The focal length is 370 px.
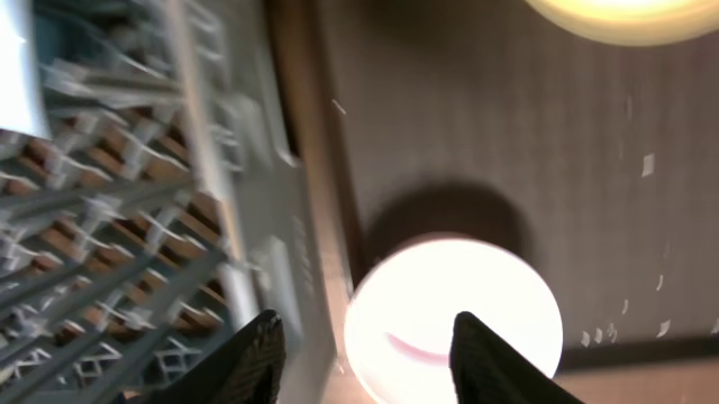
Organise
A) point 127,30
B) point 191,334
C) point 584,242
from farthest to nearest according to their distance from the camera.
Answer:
point 191,334, point 584,242, point 127,30

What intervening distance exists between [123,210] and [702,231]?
36.8 centimetres

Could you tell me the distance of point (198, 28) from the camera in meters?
0.139

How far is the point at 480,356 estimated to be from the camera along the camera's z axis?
0.072 meters

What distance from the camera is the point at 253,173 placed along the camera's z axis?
167 mm

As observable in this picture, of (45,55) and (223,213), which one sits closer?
(223,213)

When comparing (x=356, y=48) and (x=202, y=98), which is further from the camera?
(x=356, y=48)

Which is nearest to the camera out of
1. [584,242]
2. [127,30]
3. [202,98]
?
[202,98]

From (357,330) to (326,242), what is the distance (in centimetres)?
6.0

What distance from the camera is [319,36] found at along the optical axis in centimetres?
21.3

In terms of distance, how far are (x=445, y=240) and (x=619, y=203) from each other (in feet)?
0.360

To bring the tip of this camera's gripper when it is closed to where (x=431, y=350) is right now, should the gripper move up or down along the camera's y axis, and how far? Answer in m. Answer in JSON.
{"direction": "down", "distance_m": 0.069}

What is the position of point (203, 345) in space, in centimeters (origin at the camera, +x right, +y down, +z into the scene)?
(-11.3, 10.2, 25.9)

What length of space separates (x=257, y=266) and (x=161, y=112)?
0.124m

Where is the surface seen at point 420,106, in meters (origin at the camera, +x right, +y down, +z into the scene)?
(0.035, -0.058, 0.219)

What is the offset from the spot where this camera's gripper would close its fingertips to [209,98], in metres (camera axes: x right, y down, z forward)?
(-0.057, -0.074, 0.043)

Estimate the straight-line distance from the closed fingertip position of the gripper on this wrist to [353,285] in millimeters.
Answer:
154

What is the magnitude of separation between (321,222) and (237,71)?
0.108 m

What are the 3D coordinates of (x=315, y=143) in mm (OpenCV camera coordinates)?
(-29, -37, 227)

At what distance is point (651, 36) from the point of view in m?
0.191

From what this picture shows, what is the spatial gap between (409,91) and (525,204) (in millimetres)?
101

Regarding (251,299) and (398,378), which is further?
(398,378)

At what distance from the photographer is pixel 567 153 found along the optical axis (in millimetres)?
219

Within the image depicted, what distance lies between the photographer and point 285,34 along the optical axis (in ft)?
0.696

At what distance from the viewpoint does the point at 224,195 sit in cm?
13.9

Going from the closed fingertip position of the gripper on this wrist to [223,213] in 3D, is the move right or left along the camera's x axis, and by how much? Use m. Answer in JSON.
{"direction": "left", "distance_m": 0.053}

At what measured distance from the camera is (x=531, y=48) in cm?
20.7
